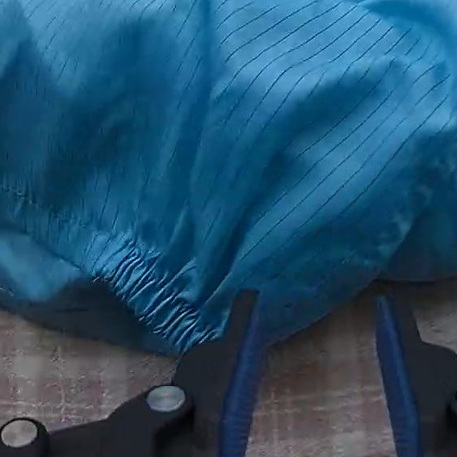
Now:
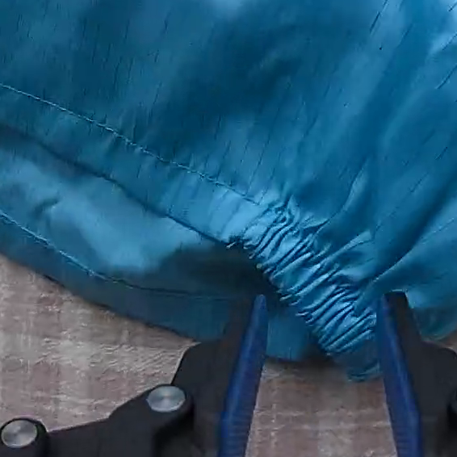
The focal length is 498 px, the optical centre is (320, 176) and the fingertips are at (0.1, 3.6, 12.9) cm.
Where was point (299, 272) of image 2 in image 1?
[148, 296]
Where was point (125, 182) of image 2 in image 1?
[33, 233]
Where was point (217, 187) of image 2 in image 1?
[90, 232]
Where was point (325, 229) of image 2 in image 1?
[161, 259]
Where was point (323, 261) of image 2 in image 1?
[165, 286]
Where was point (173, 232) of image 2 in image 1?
[64, 268]
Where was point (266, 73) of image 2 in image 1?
[107, 136]
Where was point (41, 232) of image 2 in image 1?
out of view
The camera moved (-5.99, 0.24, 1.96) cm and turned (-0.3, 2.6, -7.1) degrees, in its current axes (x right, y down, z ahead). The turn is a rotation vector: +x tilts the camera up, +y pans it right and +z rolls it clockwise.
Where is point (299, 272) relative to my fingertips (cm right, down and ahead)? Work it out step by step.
Same point in image 1: (148, 296)
Lens distortion: large, but it has little effect on this depth
Corrected for the turn = (148, 296) rotated by (0.3, -2.6, 7.1) degrees = (109, 271)
Parallax in x = 109 - 299 = -190 px
Pixels from centre = 109 - 320 = -211 px
Depth = (focal length · move right - pixels from centre · move ahead) / parallax = (498 · (-5.99) - (-211) · 1.96) / (-190) = (-2983.02 - (-413.56)) / (-190) = -2569.46 / (-190) = 13.5 cm
Right of the camera = (x - centre x) · depth / focal length = (299 - 320) · 13.5 / 498 = -0.6 cm
Down from the camera = (y - centre y) · depth / focal length = (272 - 176) · 13.5 / 498 = 2.6 cm
Offset = (right, down, depth) - fingertips = (-0.6, 2.6, 13.5) - (0.1, 3.6, 12.9) = (-0.7, -1.0, 0.6) cm
Between the fingers? maybe
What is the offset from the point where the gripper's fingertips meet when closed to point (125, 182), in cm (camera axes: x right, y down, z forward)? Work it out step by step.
Same point in image 1: (33, 233)
Lens distortion: too large to triangulate
Depth ≈ 15.2 cm
Right of the camera ≈ -6.3 cm
Down from the camera ≈ 0.2 cm
Offset = (right, down, depth) - fingertips = (-6.3, 0.2, 15.2) - (0.1, 3.6, 12.9) = (-6.4, -3.4, 2.3) cm
Between the fingers? no
